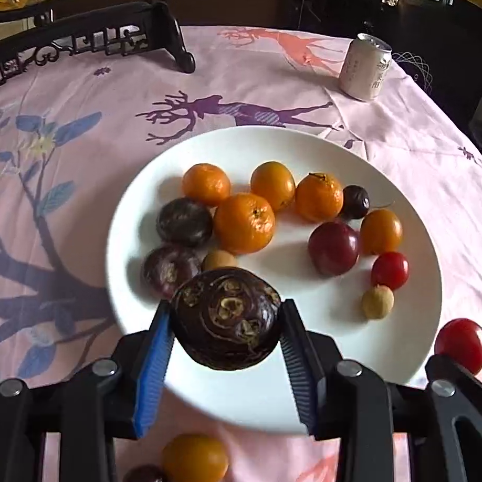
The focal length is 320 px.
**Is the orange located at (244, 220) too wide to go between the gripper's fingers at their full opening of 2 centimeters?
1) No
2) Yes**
2)

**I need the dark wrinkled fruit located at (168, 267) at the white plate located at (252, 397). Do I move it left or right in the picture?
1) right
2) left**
1)

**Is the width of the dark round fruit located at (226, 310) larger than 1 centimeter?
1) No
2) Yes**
2)

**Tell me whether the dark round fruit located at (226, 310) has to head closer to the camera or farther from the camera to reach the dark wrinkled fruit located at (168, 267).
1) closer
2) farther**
2)

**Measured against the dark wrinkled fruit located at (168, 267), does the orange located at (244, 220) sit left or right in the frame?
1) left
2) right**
2)

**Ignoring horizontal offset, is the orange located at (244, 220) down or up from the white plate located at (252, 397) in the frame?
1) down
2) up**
2)

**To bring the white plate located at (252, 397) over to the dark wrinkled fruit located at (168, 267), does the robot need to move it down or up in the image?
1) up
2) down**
1)

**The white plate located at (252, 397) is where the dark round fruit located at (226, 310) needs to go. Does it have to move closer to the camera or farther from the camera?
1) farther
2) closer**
1)

